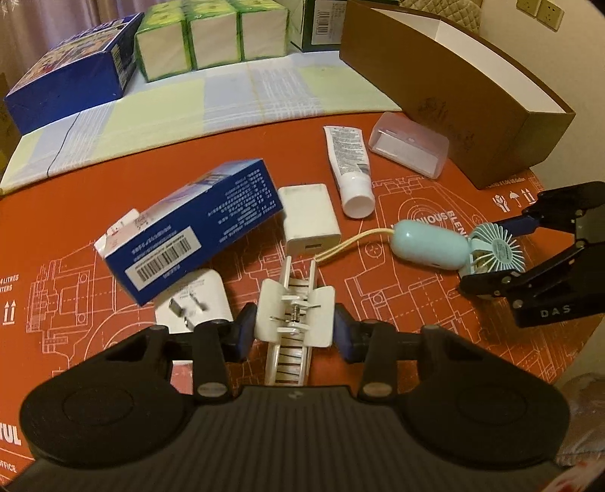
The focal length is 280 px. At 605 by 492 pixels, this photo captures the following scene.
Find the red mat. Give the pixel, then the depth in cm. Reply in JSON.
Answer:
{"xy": [113, 189], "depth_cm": 24.6}

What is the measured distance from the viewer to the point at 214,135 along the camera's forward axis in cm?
29.5

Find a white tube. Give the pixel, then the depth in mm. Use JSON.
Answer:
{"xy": [348, 167], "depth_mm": 246}

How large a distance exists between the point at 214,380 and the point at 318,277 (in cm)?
15.1

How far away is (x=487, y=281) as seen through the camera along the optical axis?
6.80 inches

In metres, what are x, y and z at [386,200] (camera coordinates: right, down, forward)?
(0.086, -0.038, 0.256)

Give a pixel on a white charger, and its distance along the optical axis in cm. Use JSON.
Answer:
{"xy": [310, 219], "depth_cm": 20.6}

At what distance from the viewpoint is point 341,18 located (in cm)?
38.3

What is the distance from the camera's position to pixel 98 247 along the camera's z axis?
18.1 cm

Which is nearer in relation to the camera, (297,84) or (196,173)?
(196,173)

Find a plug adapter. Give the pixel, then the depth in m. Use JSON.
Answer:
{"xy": [192, 302], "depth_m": 0.162}

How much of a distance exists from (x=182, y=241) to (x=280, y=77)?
0.325 meters

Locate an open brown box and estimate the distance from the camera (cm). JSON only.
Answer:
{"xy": [453, 94], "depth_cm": 25.3}

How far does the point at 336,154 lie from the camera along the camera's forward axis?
265 millimetres

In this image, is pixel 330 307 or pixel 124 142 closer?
pixel 330 307

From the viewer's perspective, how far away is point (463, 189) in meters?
0.274

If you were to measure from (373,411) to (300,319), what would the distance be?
9.8 centimetres

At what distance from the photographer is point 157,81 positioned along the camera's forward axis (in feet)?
1.178

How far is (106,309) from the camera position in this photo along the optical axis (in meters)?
0.181

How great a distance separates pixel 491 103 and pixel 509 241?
14.2 cm

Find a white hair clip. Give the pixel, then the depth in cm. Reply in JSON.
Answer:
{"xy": [294, 314], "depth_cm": 14.8}

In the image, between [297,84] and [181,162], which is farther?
[297,84]

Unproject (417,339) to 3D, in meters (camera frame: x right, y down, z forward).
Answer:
(0.043, 0.036, 0.090)
